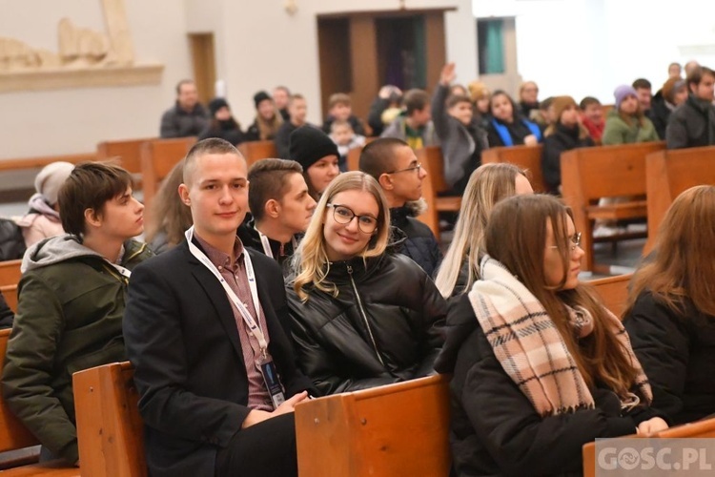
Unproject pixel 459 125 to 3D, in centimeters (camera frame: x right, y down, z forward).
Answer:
(87, -96, 1005)

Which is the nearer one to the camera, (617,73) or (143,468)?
(143,468)

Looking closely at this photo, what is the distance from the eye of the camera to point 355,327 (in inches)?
145

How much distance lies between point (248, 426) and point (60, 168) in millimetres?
3027

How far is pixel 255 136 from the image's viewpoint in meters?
13.5

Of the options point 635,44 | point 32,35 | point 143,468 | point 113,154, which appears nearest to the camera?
point 143,468

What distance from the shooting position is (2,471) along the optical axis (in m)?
3.92

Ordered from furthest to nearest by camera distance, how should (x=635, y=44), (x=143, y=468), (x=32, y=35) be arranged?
(x=635, y=44)
(x=32, y=35)
(x=143, y=468)

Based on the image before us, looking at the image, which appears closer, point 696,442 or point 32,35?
point 696,442

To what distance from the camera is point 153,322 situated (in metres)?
3.23

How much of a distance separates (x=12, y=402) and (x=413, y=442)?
4.48 ft

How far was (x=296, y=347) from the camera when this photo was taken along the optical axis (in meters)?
3.66

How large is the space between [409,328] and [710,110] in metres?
6.63

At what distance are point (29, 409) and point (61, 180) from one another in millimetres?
2277

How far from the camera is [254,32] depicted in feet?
56.1

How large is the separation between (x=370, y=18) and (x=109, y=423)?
14740 millimetres

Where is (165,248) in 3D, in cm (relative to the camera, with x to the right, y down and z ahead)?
(-82, 4, 504)

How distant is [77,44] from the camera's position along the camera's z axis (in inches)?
649

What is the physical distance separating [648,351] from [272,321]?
1.12m

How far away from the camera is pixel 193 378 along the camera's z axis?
3.30 meters

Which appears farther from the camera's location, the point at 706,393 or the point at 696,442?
the point at 706,393

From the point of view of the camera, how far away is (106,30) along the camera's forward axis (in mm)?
16703

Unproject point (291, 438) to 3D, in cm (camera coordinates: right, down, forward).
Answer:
(-18, 54, 322)
